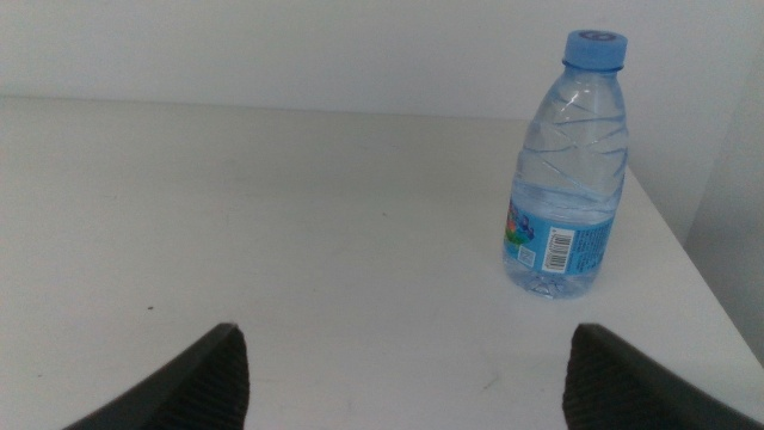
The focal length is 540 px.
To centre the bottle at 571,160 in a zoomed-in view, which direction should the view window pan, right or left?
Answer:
Right
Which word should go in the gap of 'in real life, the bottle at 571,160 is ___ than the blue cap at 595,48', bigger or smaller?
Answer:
Bigger
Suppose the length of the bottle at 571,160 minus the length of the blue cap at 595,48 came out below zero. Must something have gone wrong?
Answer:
Yes
